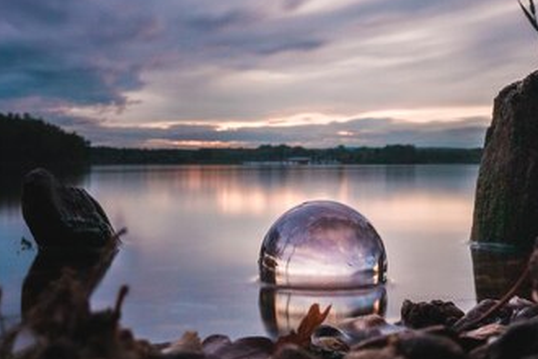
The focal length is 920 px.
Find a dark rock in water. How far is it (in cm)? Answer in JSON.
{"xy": [524, 163], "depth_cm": 80.2}
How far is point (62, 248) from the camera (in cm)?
80.8
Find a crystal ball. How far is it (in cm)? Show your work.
Position in the image: (321, 248)
Opposite edges: (260, 248), (385, 250)
Apparent size = √((385 − 260)² + (250 − 248)²) = 125 px
Actual size ≈ 7.7 cm
Depth = focal length × actual size / apparent size = 920 × 7.7 / 125 = 56.7 cm
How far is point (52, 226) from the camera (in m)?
0.80
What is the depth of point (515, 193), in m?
0.81
